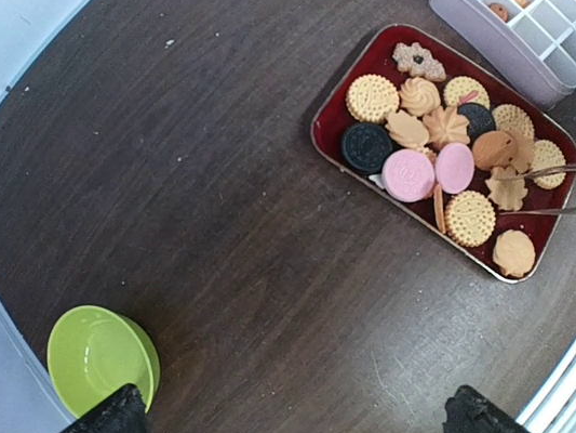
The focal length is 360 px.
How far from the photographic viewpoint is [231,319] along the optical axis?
1.007 ft

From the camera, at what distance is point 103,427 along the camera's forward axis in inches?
2.72

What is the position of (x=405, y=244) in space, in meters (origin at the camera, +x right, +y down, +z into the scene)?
(0.102, 0.024, 0.303)

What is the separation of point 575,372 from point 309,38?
0.439 meters

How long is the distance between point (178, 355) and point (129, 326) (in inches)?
2.54

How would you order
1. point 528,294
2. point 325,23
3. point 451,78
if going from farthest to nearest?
1. point 325,23
2. point 451,78
3. point 528,294

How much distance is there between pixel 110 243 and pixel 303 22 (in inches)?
11.75

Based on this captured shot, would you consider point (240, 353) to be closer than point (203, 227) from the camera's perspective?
Yes

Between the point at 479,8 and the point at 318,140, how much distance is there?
0.209 metres

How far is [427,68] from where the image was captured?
31.1 centimetres

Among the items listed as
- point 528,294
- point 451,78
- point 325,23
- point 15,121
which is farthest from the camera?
point 15,121

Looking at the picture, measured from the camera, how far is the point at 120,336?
0.992 ft

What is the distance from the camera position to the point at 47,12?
370mm

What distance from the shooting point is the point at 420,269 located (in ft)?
0.978

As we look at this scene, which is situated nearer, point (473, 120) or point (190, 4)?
point (473, 120)

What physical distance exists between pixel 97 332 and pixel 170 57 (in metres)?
0.290

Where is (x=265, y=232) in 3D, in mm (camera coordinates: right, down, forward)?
(-20, 14, 316)

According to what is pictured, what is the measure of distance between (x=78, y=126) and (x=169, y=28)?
0.150 m

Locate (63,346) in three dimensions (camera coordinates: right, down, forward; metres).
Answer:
(-0.208, 0.119, 0.277)

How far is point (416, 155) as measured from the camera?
0.290m

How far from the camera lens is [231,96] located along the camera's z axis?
1.114ft

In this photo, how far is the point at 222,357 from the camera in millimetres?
303

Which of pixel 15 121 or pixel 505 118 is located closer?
pixel 505 118
